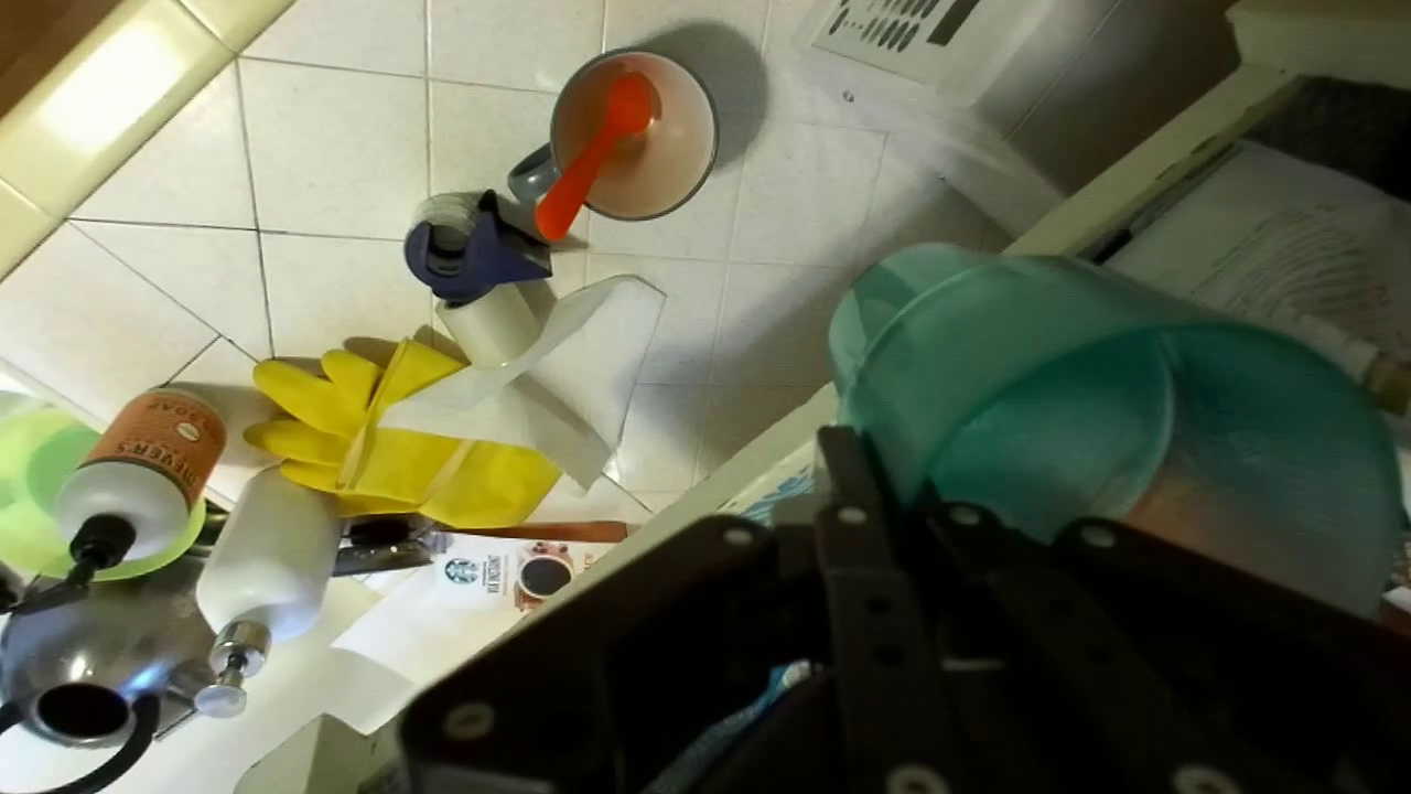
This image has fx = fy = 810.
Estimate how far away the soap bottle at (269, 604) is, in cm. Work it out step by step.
Actual span: about 7.6 cm
Edge pixels: (202, 573), (312, 625)
Apparent span = sqrt((312 - 202)^2 + (625 - 573)^2) = 122 px
Depth = focal length * actual span / apparent span = 810 * 7.6 / 122 = 50.5 cm
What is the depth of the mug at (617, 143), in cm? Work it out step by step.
Actual span: about 9.4 cm
Edge pixels: (556, 104), (694, 192)
Apparent span = sqrt((694 - 556)^2 + (192 - 104)^2) = 164 px
Depth = focal length * actual span / apparent span = 810 * 9.4 / 164 = 46.4 cm
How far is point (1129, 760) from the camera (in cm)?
7.2
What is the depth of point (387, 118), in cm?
52.2
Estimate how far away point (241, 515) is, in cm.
57.2
